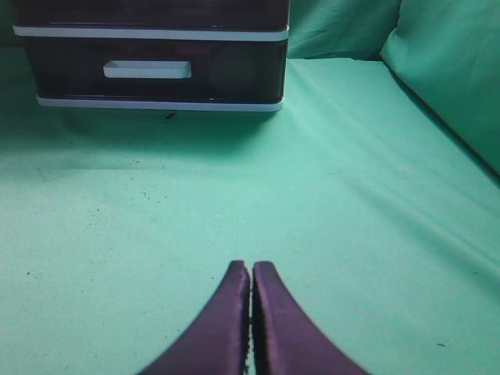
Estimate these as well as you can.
The drawer at (98, 68) has a width of 6.1 centimeters.
In real life, the drawer at (98, 68) is about 24.2 centimeters long.
